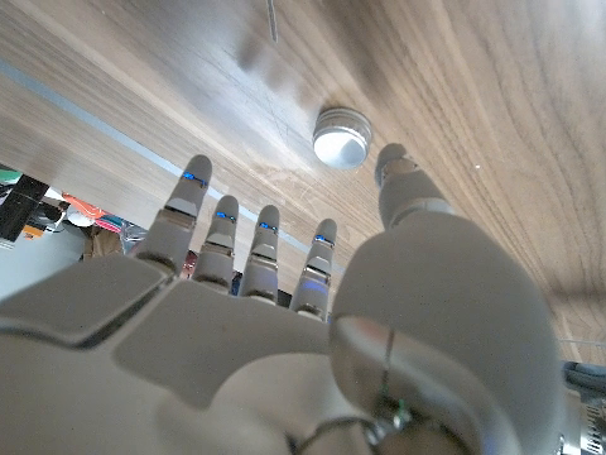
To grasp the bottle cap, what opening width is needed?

3.5 cm

